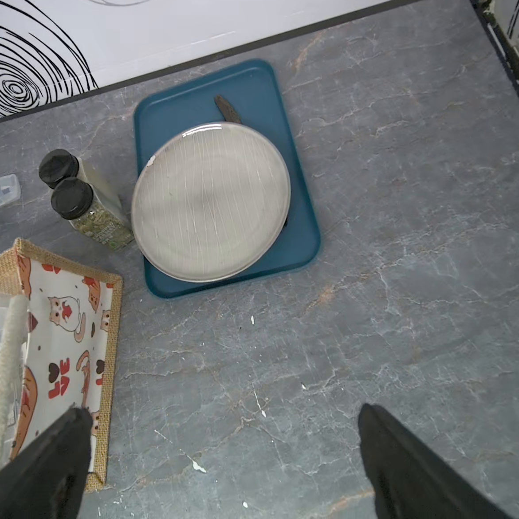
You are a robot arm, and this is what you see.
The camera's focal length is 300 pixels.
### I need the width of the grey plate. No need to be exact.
Approximately 203 mm.

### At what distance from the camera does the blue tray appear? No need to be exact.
It's about 451 mm away.

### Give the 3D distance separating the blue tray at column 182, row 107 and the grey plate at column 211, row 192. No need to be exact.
The distance is about 155 mm.

